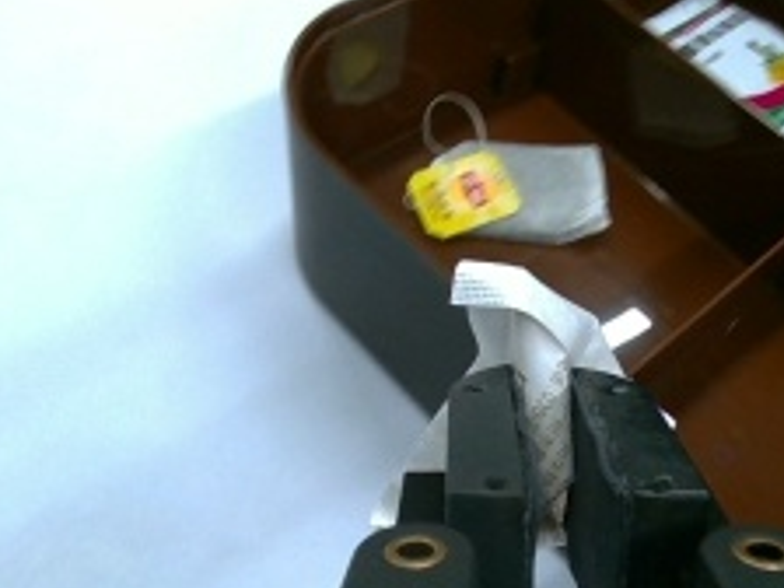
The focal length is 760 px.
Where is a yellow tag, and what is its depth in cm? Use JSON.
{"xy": [463, 190], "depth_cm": 24.8}
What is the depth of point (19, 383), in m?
0.205
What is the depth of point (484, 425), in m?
0.092
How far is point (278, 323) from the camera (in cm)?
22.6
